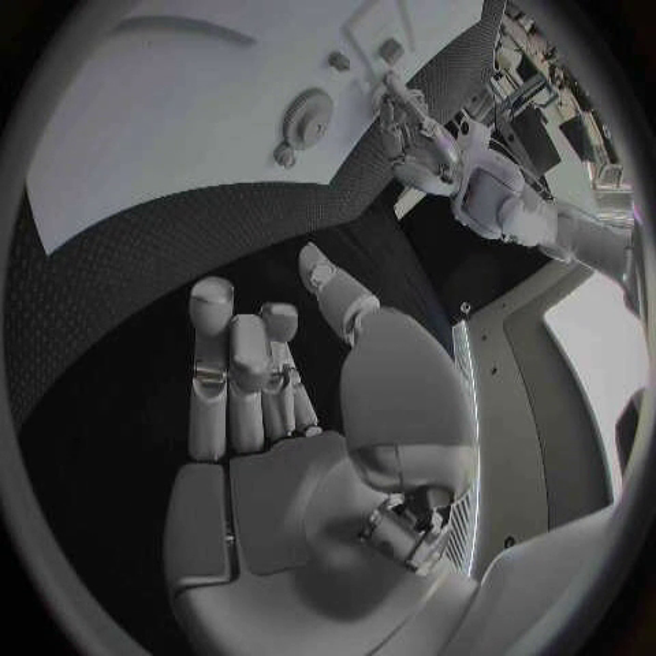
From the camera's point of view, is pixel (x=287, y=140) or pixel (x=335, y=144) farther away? pixel (x=335, y=144)
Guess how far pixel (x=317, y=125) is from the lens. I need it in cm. 14.6
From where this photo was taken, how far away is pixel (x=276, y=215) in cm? 28.5
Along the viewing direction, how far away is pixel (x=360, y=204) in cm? 59.2
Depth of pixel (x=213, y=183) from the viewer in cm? 14.2
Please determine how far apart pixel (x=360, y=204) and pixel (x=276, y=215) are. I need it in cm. 42.1
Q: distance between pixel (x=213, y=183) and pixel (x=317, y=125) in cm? 11.5
